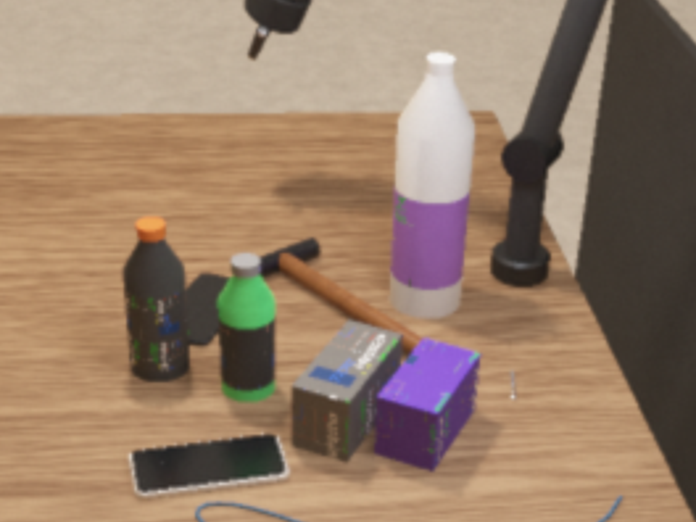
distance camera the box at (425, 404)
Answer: approx. 4.3 feet
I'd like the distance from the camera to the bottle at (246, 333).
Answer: approx. 4.5 feet
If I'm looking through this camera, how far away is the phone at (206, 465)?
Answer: approx. 4.3 feet
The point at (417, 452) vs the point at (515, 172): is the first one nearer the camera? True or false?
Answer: true
